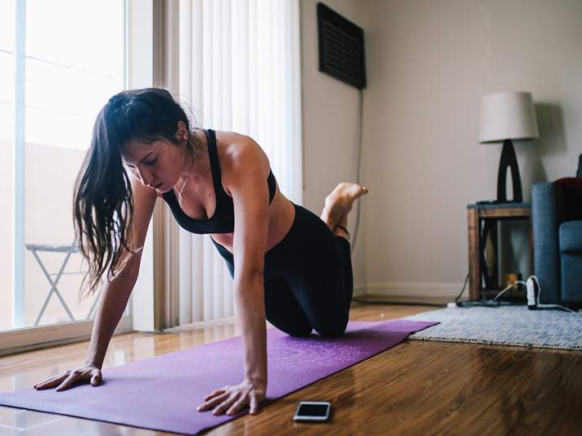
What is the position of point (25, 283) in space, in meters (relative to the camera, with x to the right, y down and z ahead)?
(-1.21, 0.30, 2.67)

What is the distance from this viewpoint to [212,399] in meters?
1.29

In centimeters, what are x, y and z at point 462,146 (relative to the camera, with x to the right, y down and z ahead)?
(129, -53, 442)

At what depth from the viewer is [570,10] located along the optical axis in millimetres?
4054

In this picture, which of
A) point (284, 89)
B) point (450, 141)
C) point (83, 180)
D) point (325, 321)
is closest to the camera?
point (83, 180)

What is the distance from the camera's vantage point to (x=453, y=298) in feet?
14.0

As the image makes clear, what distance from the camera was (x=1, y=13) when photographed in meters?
2.49

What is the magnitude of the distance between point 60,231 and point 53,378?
143 centimetres

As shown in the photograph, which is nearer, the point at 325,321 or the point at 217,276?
the point at 325,321

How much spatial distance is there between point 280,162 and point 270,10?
95 cm

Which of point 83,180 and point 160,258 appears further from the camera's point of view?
point 160,258

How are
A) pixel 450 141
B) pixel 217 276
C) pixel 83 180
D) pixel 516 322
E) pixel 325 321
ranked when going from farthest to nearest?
pixel 450 141 > pixel 217 276 > pixel 516 322 > pixel 325 321 > pixel 83 180

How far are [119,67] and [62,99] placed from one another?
32cm

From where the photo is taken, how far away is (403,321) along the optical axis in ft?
9.15

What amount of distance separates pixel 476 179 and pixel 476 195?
0.12 metres

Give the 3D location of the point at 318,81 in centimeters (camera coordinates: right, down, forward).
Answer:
(20, -99, 425)

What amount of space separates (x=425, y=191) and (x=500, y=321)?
2020 millimetres

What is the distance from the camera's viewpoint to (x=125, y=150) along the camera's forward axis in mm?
1301

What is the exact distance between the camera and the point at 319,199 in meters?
4.19

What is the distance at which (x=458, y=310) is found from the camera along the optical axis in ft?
10.7

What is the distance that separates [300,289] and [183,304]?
1064 mm

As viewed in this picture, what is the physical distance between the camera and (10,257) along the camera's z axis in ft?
8.79

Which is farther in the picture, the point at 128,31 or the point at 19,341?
the point at 128,31
